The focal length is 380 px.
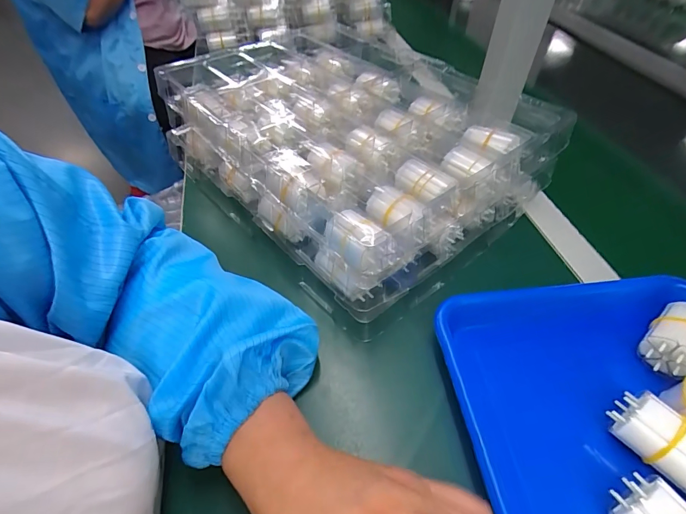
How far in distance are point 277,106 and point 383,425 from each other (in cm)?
39.4

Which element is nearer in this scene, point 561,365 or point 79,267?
point 79,267

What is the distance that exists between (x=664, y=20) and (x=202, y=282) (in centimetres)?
142.6

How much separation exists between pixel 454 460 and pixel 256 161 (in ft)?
1.114

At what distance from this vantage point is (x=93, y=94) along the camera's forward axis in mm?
1138

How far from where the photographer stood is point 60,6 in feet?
3.079

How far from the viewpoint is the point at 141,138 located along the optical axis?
48.16 inches

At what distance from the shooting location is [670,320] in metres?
0.306

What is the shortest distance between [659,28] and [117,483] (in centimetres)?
152.8

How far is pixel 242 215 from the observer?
0.433m

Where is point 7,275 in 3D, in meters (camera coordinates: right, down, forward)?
(-0.179, 0.010, 0.200)

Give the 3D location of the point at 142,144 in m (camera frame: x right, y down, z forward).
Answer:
(-0.662, -0.371, 1.241)

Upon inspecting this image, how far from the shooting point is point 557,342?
325 millimetres

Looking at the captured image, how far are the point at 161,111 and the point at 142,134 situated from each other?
0.132 meters

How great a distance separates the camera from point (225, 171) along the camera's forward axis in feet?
1.501

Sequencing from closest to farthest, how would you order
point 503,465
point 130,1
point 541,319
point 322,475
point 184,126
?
point 322,475 < point 503,465 < point 541,319 < point 184,126 < point 130,1

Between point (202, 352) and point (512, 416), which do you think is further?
point (512, 416)

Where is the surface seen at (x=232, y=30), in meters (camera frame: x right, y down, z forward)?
(-0.216, -0.445, 0.737)

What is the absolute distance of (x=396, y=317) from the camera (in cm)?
35.1

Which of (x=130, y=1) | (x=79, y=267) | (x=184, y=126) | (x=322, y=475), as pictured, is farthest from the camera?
(x=130, y=1)

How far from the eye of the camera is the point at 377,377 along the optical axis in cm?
31.6

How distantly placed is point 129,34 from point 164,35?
8.9 centimetres

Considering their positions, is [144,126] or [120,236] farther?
[144,126]
